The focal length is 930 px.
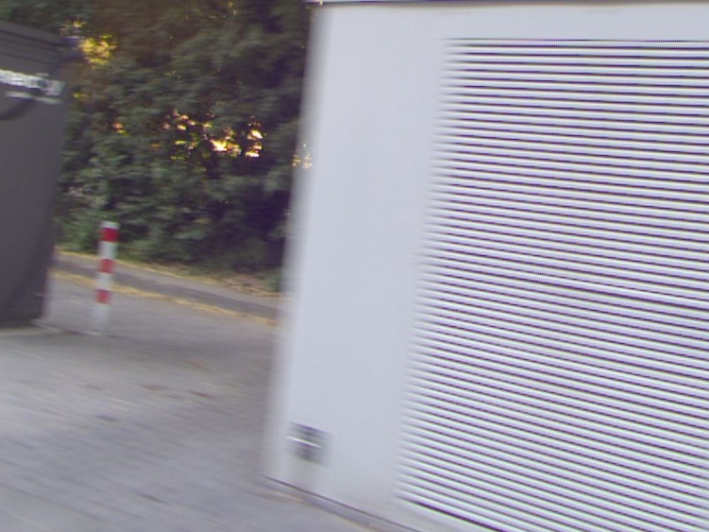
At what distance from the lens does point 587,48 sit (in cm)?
357

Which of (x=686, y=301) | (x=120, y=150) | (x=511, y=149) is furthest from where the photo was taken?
(x=120, y=150)

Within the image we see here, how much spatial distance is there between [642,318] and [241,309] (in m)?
6.78

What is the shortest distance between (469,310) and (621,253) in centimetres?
72

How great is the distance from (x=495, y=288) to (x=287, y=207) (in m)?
9.52

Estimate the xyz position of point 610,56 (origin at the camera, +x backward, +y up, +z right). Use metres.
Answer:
(-3.50, 0.78, 1.00)

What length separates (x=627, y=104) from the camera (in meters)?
3.45

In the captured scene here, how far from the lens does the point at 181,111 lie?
473 inches

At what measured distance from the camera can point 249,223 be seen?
13.2m

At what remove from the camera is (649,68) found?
340cm

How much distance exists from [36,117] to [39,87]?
237 mm

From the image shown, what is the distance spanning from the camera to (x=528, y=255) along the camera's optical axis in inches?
147

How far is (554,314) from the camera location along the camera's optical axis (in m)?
3.67

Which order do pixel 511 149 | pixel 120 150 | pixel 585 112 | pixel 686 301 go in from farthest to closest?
pixel 120 150
pixel 511 149
pixel 585 112
pixel 686 301

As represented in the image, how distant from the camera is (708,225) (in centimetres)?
327

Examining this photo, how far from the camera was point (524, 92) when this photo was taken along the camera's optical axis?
3731mm

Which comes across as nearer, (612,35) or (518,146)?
(612,35)

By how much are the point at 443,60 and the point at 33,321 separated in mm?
5127

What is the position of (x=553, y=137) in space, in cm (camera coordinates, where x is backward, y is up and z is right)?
(-364, 49, 80)

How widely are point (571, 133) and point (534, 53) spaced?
0.37 m

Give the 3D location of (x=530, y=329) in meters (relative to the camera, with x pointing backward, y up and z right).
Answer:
(-3.72, -0.25, 0.71)

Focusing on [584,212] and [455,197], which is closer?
[584,212]
